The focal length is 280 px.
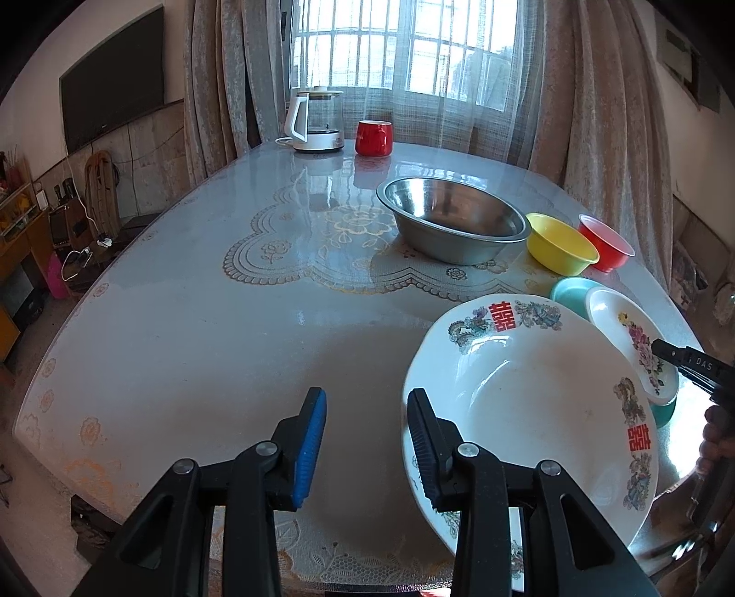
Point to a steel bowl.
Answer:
(453,225)

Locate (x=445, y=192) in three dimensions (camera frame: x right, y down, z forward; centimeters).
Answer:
(10.6, -16.8, 33.3)

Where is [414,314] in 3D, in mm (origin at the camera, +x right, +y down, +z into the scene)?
(40, -5, 227)

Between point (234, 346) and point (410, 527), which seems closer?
point (410, 527)

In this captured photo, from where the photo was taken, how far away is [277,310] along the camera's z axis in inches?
8.68

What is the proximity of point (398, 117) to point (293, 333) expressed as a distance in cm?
110.8

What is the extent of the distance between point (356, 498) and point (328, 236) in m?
0.263

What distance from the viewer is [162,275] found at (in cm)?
24.8

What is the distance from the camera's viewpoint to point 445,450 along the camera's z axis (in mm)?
78

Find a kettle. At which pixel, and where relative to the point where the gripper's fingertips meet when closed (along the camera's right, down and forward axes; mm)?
[317, 122], offset (-118, -528, 438)

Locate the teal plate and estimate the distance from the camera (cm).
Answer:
(570,294), 25.5 cm

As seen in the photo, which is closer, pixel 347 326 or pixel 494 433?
pixel 494 433

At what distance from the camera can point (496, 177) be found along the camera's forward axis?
589 mm

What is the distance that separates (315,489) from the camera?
130 mm

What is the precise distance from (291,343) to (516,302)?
16.9 cm

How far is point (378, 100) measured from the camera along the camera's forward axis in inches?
34.99

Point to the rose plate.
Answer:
(630, 340)

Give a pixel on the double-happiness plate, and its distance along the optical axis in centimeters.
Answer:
[528, 404], 16.2 centimeters

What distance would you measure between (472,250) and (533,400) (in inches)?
5.77

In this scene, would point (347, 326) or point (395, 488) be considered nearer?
point (395, 488)

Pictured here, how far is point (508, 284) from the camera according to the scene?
0.267 metres

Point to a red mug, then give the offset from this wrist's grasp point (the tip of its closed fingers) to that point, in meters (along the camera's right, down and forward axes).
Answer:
[373,137], offset (0.020, -0.456, 0.421)

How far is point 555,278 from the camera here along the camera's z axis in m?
0.288
